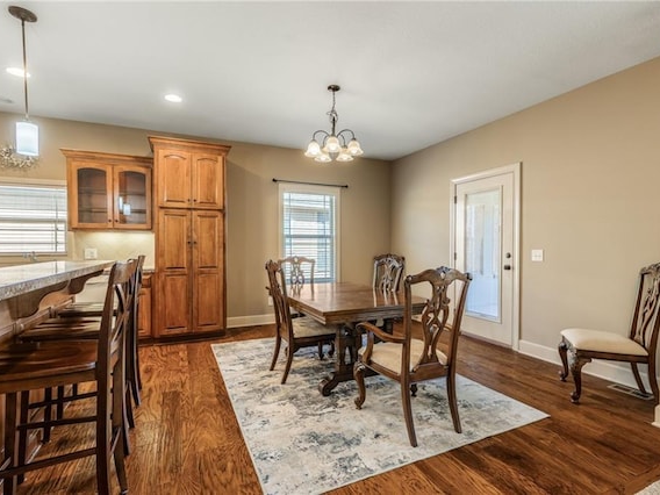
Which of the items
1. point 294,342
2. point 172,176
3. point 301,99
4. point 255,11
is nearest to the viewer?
point 255,11

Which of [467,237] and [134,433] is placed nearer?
[134,433]

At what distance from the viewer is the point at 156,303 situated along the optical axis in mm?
4122

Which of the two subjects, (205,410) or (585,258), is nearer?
(205,410)

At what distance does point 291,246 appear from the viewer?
17.6ft

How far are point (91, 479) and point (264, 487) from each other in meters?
0.89

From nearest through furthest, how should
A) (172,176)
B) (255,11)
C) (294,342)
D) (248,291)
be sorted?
(255,11) < (294,342) < (172,176) < (248,291)

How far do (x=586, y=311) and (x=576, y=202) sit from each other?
3.40ft

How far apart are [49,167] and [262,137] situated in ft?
8.30

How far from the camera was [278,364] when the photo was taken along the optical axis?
3.40m

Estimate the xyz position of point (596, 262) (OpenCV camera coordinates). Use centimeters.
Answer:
(243, 13, 308)

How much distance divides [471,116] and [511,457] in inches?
135

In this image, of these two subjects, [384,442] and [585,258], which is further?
[585,258]

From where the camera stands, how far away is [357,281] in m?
5.87

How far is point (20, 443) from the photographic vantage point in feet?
5.41

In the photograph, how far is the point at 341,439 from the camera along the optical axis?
209cm

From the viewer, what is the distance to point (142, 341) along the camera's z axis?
4.15 metres

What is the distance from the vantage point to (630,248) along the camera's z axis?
285cm

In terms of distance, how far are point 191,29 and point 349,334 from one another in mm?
2524

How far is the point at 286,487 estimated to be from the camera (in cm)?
168

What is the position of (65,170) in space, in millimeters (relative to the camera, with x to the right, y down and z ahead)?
(-3150, -922, 4168)

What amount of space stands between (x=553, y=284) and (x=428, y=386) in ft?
5.70

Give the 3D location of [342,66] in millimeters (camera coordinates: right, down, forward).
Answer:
(103, -1506, 2864)
